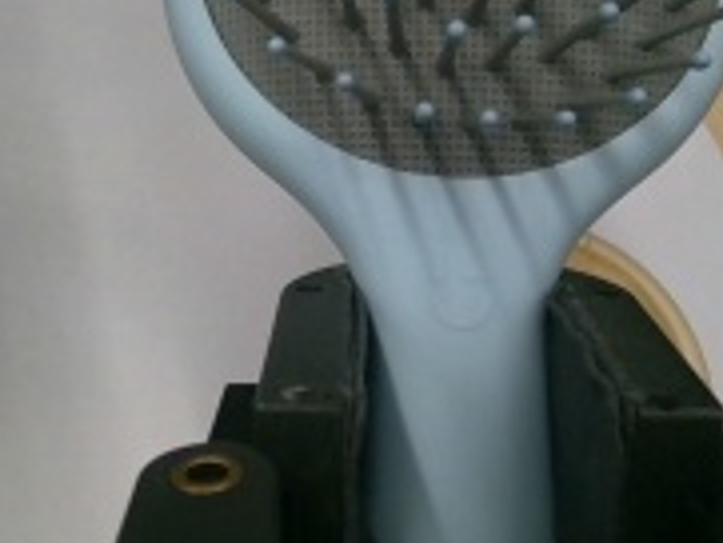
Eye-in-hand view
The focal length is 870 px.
Query: Tell me how far into the scene point x=465, y=65 sits, measured from the camera.
Result: approximately 9.0 cm
Query: Which lies at the greater depth: point x=489, y=337 or point x=201, y=141?
Result: point x=201, y=141
Query: Checking: how far is point x=201, y=141 from point x=489, y=337?
Result: approximately 28.8 cm
Query: What distance is there between point x=301, y=53 and point x=465, y=65?
Result: approximately 1.7 cm
Query: Please report the distance between the lens and point x=429, y=113.
Result: approximately 8.9 cm
Query: How far is point x=461, y=461 located from point x=109, y=233?
Result: approximately 26.9 cm
Query: How far away from the viewer does point x=461, y=461 sit?
Result: approximately 8.4 cm
Query: Tell which is farther away: point x=301, y=53 or point x=109, y=233.
Result: point x=109, y=233
